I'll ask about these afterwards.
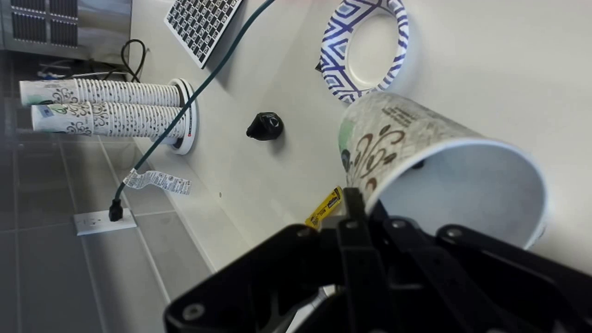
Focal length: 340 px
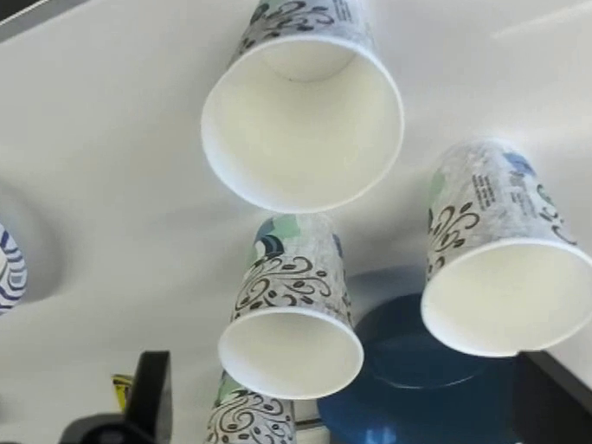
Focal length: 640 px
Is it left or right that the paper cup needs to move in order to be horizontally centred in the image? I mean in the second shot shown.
left
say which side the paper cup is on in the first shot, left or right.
left
